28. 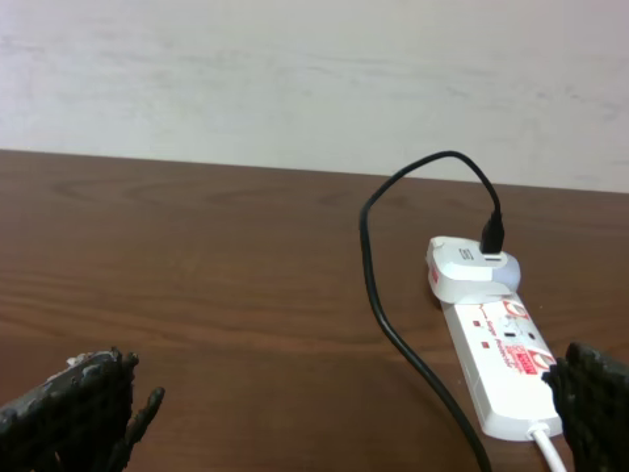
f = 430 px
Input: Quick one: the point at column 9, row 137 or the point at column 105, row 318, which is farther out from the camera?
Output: The point at column 9, row 137
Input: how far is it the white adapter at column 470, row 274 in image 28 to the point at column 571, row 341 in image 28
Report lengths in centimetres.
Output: 10.3 cm
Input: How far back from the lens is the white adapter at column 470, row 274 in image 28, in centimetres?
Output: 33.0 cm
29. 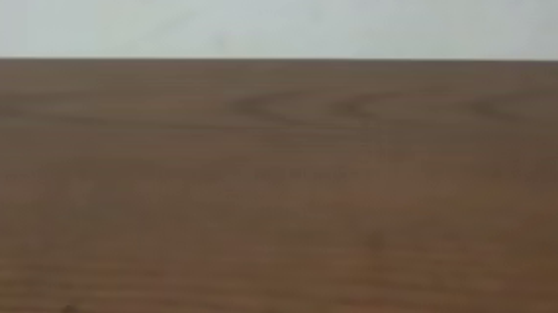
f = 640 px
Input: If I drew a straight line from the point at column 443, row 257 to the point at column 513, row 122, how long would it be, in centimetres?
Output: 19.0 cm
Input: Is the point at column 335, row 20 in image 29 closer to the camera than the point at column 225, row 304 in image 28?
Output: No
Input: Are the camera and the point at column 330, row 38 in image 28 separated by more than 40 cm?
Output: Yes
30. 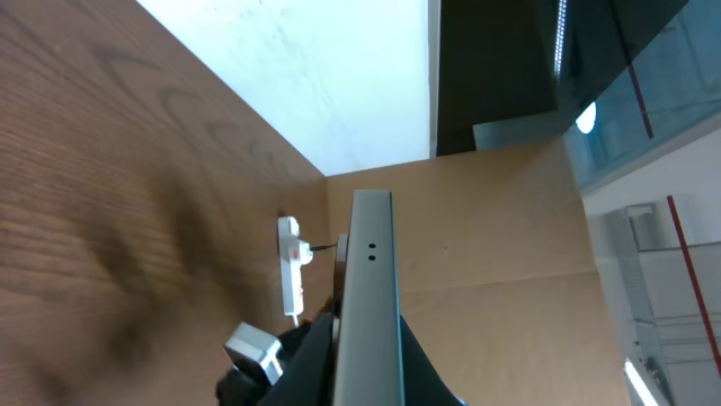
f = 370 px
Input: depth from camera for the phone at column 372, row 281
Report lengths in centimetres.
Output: 8.5 cm
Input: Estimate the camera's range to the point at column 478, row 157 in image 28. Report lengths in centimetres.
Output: 59.8 cm
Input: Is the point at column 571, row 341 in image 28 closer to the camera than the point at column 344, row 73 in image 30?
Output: Yes
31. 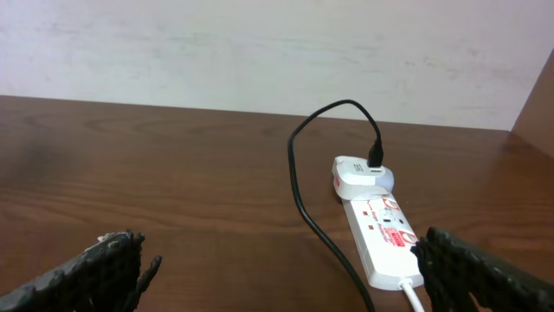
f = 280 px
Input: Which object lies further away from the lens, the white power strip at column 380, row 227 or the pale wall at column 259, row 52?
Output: The pale wall
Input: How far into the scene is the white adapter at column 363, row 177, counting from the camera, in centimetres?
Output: 33.6 cm
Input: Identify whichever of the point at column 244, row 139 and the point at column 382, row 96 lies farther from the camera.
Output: The point at column 382, row 96
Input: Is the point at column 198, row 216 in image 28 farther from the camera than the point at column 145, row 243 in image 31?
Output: Yes
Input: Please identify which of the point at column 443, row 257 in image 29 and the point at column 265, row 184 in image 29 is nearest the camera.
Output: The point at column 443, row 257 in image 29
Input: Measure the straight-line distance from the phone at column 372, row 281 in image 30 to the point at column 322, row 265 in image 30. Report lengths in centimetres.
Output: 102.3 cm
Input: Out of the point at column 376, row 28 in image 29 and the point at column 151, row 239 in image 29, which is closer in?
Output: The point at column 151, row 239 in image 29
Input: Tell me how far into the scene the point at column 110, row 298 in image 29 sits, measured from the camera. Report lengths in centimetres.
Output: 35.0 cm
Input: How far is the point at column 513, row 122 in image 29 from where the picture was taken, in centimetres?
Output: 50.6 cm
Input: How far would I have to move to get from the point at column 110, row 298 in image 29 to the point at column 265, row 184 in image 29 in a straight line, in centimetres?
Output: 13.3 cm
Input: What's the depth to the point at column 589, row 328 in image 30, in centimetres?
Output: 99.7 cm
